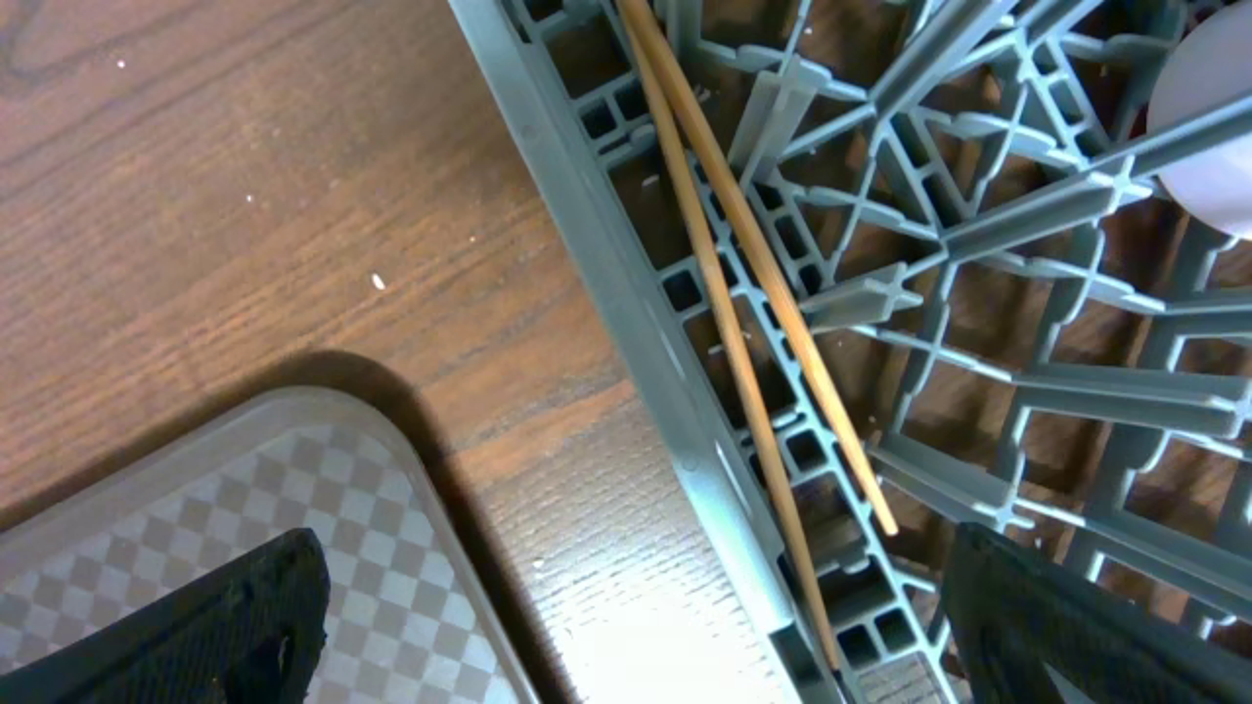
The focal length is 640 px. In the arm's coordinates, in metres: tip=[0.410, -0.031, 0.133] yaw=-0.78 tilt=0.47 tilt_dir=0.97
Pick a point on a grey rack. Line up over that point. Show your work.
Grey rack: at (967, 237)
Where the gripper would land: (656, 456)
Offset right in the image ≈ 0.099 m
Offset up in the image ≈ 0.074 m
Image right, in the arm's axes = (cos(yaw), sin(yaw)) = (cos(-0.78), sin(-0.78)) = (0.711, -0.703)
Image up, in the arm's axes = (-sin(yaw), cos(yaw)) = (0.703, 0.711)
Move = offset right · image right + offset up · image up = 0.099 · (0.711, -0.703) + 0.074 · (0.703, 0.711) = (0.122, -0.017) m
Target = tip + move = (0.410, -0.031) + (0.122, -0.017) = (0.532, -0.048) m
Distance to move = √(0.122² + (-0.017)²) = 0.123 m
Lined up to begin with (within 0.02 m)? 0.123 ≥ 0.02, so no
